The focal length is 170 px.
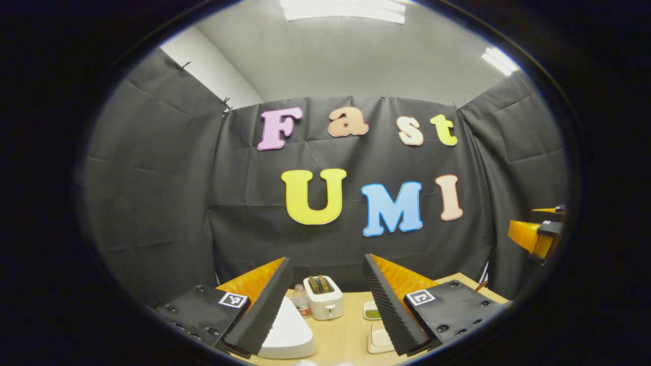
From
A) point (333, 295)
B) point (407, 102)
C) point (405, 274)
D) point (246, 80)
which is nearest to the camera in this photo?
point (405, 274)

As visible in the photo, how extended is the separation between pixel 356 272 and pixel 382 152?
32.16 inches

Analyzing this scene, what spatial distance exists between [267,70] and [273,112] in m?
1.893

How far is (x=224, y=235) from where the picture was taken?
0.835 m

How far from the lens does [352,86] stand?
2.162m

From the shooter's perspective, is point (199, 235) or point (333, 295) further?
point (199, 235)

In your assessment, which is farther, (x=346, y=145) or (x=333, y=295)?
(x=346, y=145)

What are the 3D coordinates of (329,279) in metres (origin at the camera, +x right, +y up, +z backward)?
(0.019, -0.501, -0.636)

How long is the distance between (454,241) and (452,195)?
328 mm

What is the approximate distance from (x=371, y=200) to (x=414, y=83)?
2.377m

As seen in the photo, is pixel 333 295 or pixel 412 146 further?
pixel 412 146

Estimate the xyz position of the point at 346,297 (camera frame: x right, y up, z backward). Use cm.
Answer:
(11.3, -68.9, -67.5)

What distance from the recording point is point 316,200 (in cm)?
88.5

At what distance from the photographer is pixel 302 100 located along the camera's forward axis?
1065 millimetres

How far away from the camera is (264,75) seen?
2036mm

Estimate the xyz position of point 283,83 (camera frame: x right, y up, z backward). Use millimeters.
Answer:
(-721, 2002, -2225)

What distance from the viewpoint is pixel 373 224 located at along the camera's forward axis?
2.728 feet

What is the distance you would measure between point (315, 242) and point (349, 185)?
1.313ft

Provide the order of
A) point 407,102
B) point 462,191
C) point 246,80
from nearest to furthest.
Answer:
point 462,191
point 407,102
point 246,80

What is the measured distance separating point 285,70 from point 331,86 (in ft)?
2.783

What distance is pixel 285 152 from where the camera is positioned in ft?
3.151

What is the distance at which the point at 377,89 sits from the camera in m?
2.103

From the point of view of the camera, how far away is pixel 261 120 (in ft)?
3.397
